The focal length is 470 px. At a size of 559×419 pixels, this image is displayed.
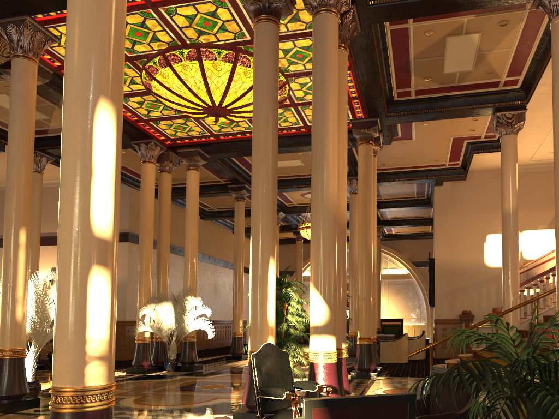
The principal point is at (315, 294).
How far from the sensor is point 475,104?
407 inches

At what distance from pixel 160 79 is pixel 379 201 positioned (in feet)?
38.9

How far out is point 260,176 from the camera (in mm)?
6266

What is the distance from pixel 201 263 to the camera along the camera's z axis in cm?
2153

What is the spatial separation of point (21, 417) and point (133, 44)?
6403 mm

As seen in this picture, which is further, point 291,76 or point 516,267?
point 516,267

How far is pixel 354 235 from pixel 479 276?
178 inches

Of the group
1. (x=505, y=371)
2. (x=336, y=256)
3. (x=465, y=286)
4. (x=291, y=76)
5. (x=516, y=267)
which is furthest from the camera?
(x=465, y=286)

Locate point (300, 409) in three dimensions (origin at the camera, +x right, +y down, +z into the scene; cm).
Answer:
(-14, 108, 442)

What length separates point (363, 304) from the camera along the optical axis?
10.7 metres

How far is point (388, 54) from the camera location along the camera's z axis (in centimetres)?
873

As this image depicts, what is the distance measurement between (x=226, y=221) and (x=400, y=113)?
14.1 meters

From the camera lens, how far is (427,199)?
19.1 meters

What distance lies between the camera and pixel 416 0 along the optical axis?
6.82m

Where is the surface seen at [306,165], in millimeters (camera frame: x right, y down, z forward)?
(-385, -4066, 15017)

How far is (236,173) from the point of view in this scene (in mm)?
15091

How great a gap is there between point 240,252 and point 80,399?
43.9 feet

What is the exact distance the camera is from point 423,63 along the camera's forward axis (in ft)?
29.7

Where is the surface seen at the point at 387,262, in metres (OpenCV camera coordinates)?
(4.11, -1.82, 27.62)

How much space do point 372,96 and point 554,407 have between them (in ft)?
29.1

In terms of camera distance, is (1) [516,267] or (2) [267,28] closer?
(2) [267,28]

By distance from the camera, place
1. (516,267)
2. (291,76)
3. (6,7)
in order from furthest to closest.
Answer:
(516,267) → (291,76) → (6,7)

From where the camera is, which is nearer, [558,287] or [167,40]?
[558,287]
